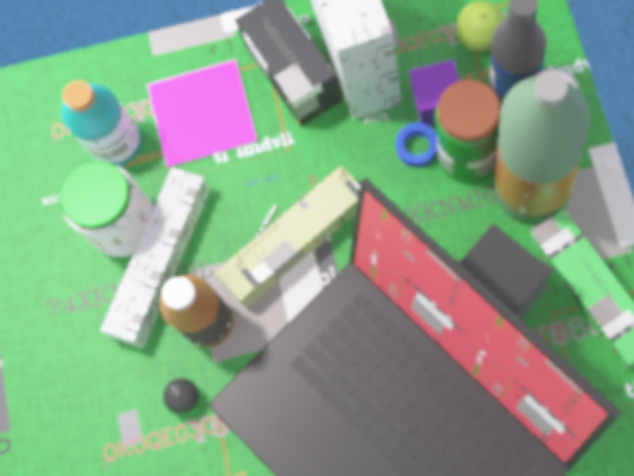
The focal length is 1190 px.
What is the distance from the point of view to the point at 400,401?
4.290 ft

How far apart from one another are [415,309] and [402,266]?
3.06 inches

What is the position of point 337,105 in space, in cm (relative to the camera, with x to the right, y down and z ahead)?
(2.4, -15.8, 142.1)

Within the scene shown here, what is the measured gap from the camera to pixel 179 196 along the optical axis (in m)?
1.37

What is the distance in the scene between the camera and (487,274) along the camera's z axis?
124.7cm

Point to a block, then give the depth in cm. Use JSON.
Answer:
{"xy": [430, 88], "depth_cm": 135.6}

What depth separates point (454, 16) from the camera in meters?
1.44

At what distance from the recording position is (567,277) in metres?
1.30

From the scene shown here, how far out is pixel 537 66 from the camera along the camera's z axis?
1277 millimetres

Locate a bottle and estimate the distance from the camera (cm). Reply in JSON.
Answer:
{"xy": [539, 146], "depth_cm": 112.1}

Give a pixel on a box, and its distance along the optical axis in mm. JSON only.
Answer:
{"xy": [292, 238], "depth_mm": 1341}

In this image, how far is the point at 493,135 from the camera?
1.25 metres

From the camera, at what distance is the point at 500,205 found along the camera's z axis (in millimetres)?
1356

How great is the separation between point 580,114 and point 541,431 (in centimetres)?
34.8

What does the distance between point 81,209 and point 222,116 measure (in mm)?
223

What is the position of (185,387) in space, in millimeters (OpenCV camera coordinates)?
(-139, 159, 1315)
